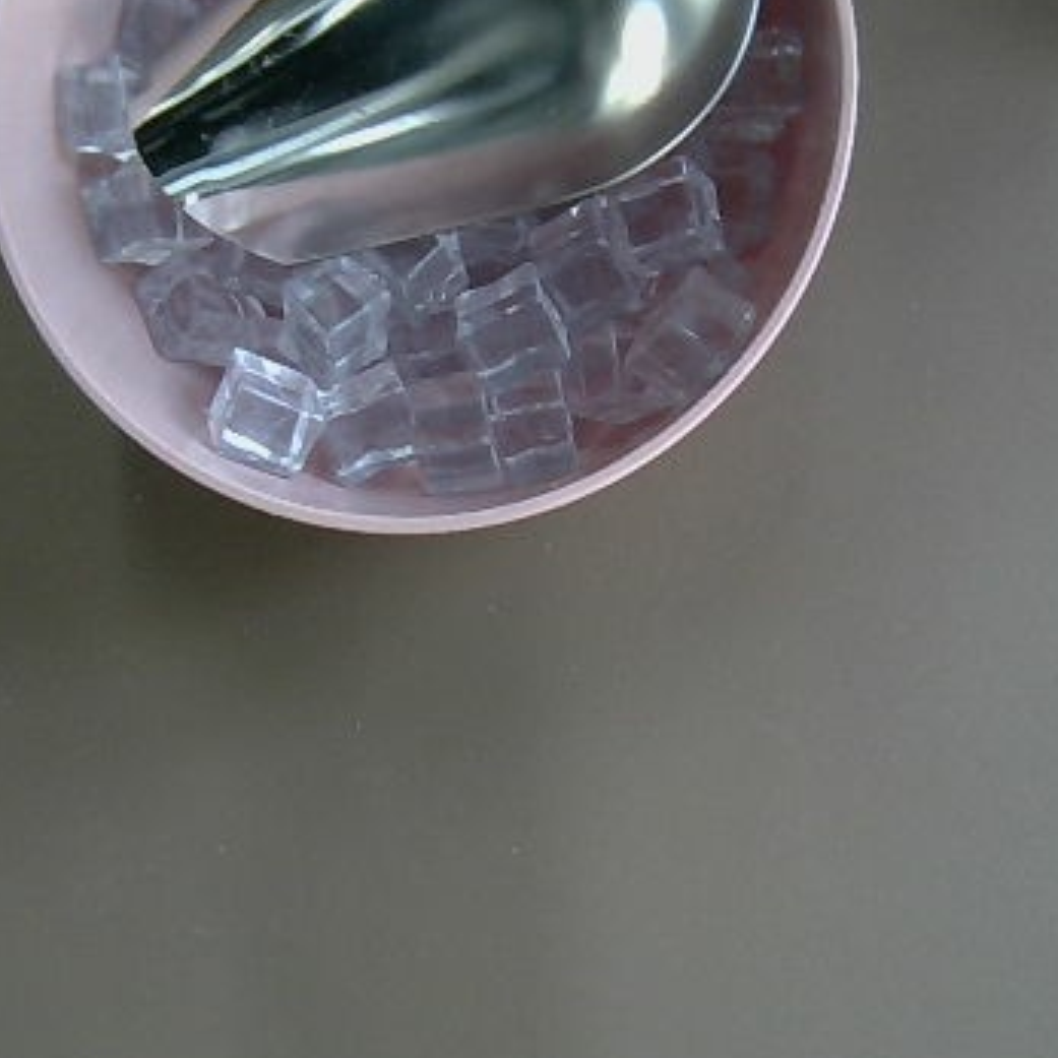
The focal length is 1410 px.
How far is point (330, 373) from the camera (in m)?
0.362
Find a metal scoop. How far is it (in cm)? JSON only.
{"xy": [388, 86], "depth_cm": 32.7}
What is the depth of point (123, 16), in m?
0.359
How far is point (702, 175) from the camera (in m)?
0.348
